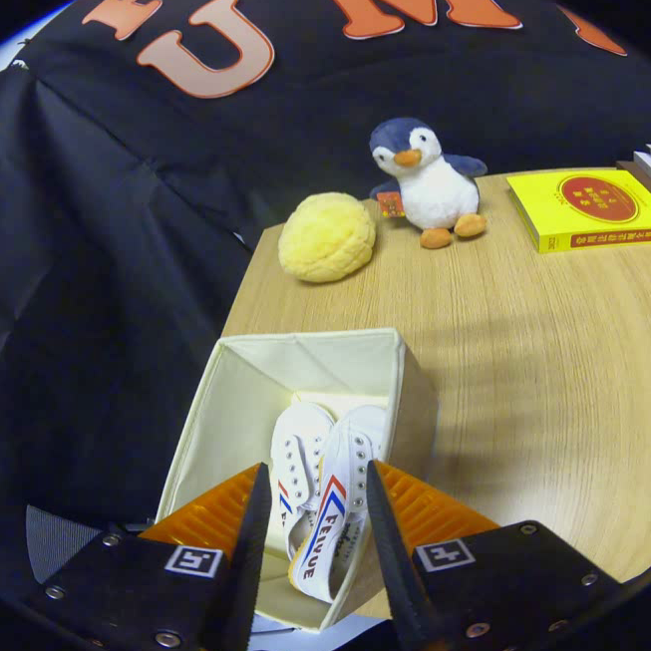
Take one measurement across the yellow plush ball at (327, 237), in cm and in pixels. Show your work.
Actual span ≈ 14.7 cm
Edge pixels: (280, 237), (375, 237)
Span in pixels = 375 − 280 = 95 px
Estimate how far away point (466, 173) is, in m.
0.38
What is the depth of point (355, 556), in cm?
14.7
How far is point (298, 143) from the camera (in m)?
0.66
